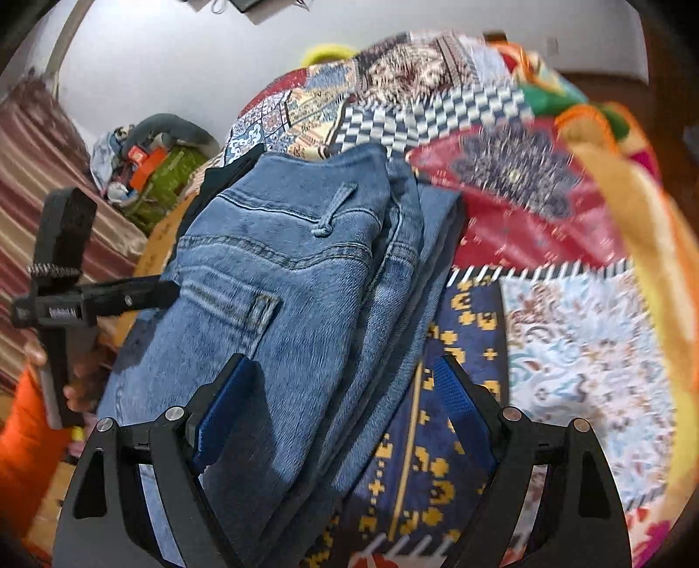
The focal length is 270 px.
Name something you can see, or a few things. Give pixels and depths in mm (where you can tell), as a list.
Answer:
- jeans (284,284): 135 mm
- orange blanket (634,210)

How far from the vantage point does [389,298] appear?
13.4 centimetres

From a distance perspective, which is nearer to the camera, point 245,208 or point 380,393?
point 380,393

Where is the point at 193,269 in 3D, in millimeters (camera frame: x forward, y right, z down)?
(156, -96, -13)

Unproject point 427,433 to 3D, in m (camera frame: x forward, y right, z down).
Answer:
(0.111, 0.041, 0.068)

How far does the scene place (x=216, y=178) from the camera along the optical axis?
52.5 centimetres

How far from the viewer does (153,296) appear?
14.4 cm

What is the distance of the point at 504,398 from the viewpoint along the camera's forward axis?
11.5 cm

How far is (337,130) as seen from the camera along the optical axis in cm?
29.8

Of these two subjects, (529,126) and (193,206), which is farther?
(193,206)

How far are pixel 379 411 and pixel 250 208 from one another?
156 millimetres

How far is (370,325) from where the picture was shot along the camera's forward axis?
0.13 m

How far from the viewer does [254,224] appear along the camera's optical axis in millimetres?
168

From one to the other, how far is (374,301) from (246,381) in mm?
71

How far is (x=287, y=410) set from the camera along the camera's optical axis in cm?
10.2

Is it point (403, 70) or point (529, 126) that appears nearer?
point (529, 126)

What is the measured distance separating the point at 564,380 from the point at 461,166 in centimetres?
19.3

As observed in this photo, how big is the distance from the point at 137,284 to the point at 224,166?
572 millimetres
